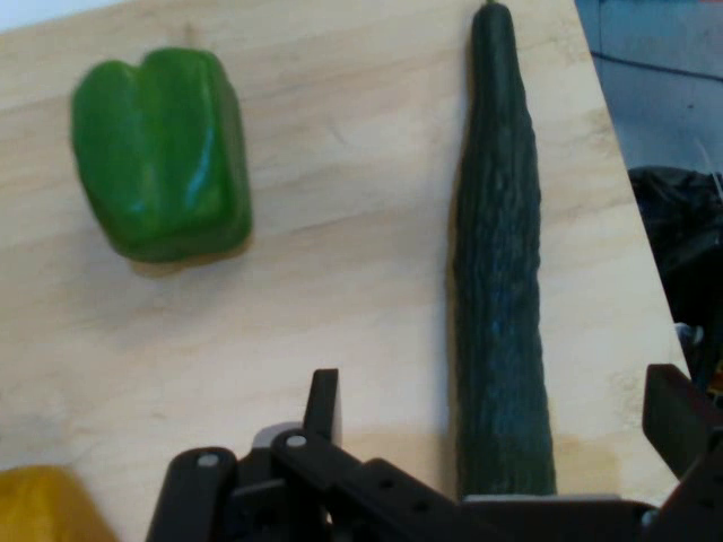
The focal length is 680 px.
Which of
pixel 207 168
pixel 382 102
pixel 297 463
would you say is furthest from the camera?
pixel 382 102

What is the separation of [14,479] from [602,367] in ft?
0.84

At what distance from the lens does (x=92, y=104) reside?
0.27m

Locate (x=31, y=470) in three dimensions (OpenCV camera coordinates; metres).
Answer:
(-0.139, 0.084, 0.289)

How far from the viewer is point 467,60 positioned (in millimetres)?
350

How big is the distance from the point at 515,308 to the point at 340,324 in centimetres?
8.2

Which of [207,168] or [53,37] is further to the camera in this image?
[53,37]

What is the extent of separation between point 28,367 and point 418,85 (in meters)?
0.24

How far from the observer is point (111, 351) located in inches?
13.02

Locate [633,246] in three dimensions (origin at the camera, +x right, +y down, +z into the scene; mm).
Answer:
(127, -11, 323)

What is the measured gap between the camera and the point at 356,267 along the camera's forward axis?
13.02 inches

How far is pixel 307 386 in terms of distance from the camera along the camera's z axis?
0.32 metres

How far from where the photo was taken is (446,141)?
1.119 feet

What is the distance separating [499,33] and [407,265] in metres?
0.12

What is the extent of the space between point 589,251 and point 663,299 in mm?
39

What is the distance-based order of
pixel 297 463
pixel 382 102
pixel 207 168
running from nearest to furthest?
pixel 297 463, pixel 207 168, pixel 382 102

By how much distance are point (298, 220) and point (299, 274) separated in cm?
2.8

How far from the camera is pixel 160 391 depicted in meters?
0.33

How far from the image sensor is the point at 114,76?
269 mm

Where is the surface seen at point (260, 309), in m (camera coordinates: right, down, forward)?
(-0.049, 0.019, 0.330)

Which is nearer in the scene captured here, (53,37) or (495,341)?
(495,341)

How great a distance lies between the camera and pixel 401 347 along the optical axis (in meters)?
0.32
